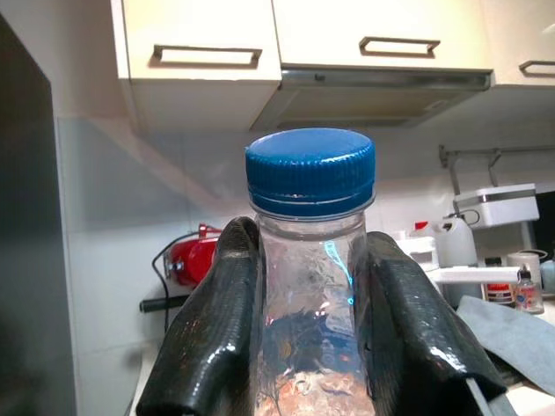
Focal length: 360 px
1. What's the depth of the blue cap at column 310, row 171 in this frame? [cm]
7.0 centimetres from the camera.
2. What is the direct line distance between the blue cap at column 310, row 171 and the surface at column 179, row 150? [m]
Close to 0.879 metres.
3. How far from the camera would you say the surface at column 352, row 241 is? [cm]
Looks like 8.1 centimetres.
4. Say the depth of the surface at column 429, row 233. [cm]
The surface at column 429, row 233 sits about 100.7 centimetres away.
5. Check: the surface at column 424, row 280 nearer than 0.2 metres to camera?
yes
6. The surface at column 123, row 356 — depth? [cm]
Approximately 81.3 centimetres.
